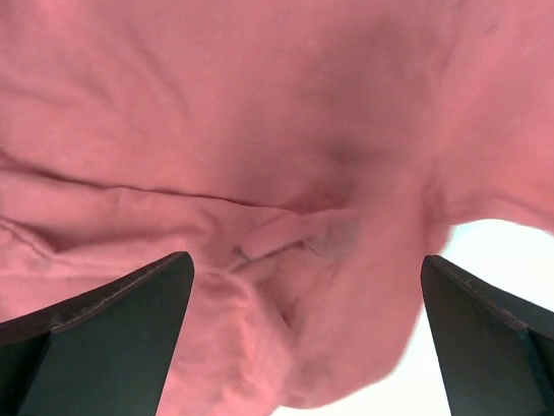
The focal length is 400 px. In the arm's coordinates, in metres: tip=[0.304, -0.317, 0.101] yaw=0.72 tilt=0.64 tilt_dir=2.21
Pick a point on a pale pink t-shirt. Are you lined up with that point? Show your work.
Pale pink t-shirt: at (295, 125)
Going straight down, the gripper lands at: (304, 232)
Gap right in the image ~ -0.005 m
Gap up in the image ~ 0.048 m
Image right, in the arm's axes = (cos(yaw), sin(yaw)) = (cos(0.72), sin(0.72)) = (0.752, 0.659)
Image up, in the arm's axes = (-sin(yaw), cos(yaw)) = (-0.659, 0.752)
Move = gap right * image right + gap up * image up = -0.005 * (0.752, 0.659) + 0.048 * (-0.659, 0.752) = (-0.035, 0.033) m
Goal = tip + move = (0.304, -0.317) + (-0.035, 0.033) = (0.269, -0.284) m
Distance to move = sqrt((-0.035)**2 + 0.033**2) = 0.048 m
Lined up (within 0.02 m)? 0.048 >= 0.02, so no
